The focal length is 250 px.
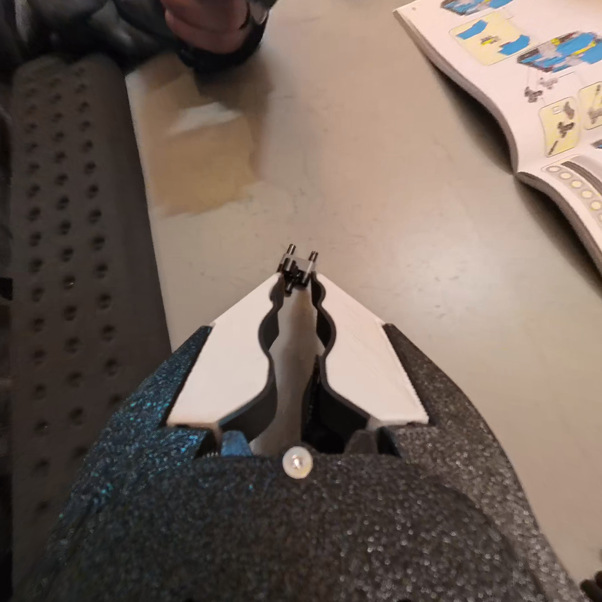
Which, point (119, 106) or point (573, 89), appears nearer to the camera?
point (573, 89)

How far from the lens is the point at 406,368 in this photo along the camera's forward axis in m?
0.077

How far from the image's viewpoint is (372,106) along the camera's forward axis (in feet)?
0.648

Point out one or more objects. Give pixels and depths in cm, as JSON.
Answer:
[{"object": "perforated grey chair seat", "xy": [65, 228], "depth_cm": 17.9}, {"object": "table", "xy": [374, 211], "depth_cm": 17.6}]

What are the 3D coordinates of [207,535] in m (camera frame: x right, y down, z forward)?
(-0.016, 0.039, 0.042)

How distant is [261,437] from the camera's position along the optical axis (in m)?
0.149

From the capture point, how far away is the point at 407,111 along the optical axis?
0.632 ft

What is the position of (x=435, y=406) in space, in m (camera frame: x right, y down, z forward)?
(0.035, 0.028, 0.066)

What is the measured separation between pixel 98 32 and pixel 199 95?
0.094 meters

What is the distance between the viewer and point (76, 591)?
0.037 m

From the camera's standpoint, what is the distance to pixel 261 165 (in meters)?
0.197

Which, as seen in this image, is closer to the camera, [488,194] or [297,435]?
[297,435]

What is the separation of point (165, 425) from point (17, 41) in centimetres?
41.9

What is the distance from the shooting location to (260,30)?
217mm

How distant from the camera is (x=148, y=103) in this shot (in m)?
0.227

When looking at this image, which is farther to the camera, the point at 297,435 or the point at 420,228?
the point at 420,228

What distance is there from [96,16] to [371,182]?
264 mm

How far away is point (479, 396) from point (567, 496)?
0.186 ft
